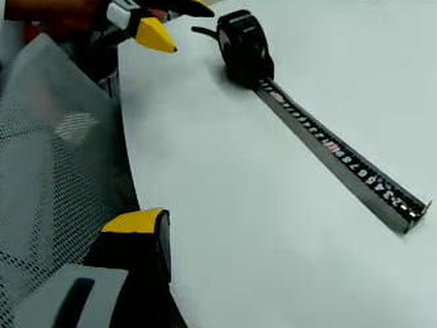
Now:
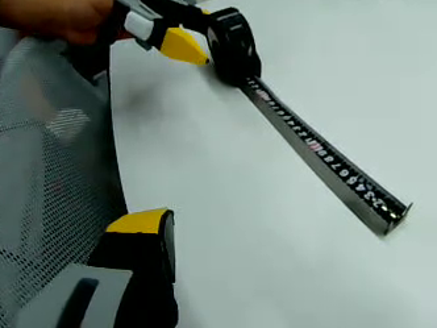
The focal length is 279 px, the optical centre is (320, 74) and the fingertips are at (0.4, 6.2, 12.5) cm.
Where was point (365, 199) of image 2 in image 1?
[384, 198]
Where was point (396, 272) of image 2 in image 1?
[410, 271]
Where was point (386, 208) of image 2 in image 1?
[405, 207]
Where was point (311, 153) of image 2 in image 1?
[328, 154]
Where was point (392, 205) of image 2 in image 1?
[412, 204]
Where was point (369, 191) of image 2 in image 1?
[388, 191]
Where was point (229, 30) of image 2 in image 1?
[242, 33]
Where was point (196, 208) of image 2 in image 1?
[206, 209]
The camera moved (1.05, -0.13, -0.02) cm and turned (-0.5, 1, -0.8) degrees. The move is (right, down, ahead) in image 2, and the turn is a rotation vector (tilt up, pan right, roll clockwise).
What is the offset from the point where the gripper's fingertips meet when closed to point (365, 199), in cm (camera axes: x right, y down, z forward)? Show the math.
Same point in image 1: (384, 198)
Lens distortion: too large to triangulate
Estimated depth ≈ 20.1 cm
Right of the camera ≈ 3.5 cm
Down from the camera ≈ 9.7 cm
Offset = (right, down, depth) - fingertips = (3.5, 9.7, 20.1) - (0.4, 6.2, 12.5) = (3.1, 3.5, 7.6) cm
Between the fingers? no
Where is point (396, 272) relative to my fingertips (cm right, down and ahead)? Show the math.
Same point in image 1: (410, 271)
Lens distortion: too large to triangulate
Estimated depth ≈ 15.5 cm
Right of the camera ≈ 5.4 cm
Down from the camera ≈ 13.8 cm
Offset = (right, down, depth) - fingertips = (5.4, 13.8, 15.5) - (0.4, 6.2, 12.5) = (5.0, 7.6, 3.0) cm
Between the fingers? no
